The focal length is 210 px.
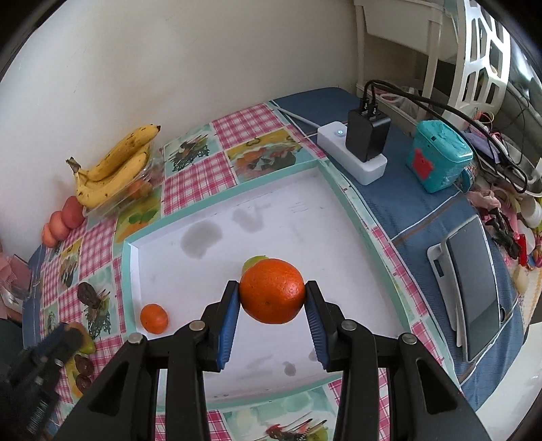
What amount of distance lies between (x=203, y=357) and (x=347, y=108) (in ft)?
1.517

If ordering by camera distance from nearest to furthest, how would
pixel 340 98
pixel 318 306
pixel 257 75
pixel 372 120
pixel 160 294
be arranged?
1. pixel 318 306
2. pixel 372 120
3. pixel 160 294
4. pixel 257 75
5. pixel 340 98

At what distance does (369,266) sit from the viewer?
20.2 cm

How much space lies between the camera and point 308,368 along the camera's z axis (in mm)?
172

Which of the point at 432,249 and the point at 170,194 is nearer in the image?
the point at 432,249

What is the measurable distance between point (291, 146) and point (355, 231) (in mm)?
177

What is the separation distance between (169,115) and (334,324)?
463 mm

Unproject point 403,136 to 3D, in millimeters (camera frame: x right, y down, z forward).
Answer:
(247, -178, 296)

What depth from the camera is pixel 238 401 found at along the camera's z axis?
15.3 centimetres

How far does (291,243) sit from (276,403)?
178 millimetres

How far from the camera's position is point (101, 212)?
11.10 inches

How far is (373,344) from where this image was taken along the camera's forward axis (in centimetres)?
6.2

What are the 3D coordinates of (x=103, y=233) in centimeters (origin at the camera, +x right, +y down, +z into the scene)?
(-32.3, 0.1, 30.8)

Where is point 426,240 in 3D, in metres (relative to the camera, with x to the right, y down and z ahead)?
(0.196, 0.008, 0.207)

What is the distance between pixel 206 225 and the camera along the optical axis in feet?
0.855

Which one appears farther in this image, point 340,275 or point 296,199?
point 296,199

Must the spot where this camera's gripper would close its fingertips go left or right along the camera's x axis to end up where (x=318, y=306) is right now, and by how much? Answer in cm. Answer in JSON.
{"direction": "right", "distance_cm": 2.1}

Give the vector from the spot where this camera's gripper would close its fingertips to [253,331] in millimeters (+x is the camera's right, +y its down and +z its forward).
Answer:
(-18, 64, 67)

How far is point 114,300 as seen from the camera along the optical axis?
244 millimetres

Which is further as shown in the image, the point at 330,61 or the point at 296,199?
the point at 330,61

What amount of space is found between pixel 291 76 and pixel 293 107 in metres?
0.093

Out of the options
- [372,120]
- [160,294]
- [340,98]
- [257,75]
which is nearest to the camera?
[372,120]

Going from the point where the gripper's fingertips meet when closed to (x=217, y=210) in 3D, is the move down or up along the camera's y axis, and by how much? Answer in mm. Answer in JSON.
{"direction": "up", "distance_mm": 66}

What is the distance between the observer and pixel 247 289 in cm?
10.9

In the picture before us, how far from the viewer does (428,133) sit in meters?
0.187

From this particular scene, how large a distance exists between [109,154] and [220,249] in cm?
28.0

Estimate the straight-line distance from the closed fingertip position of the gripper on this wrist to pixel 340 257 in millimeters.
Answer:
115
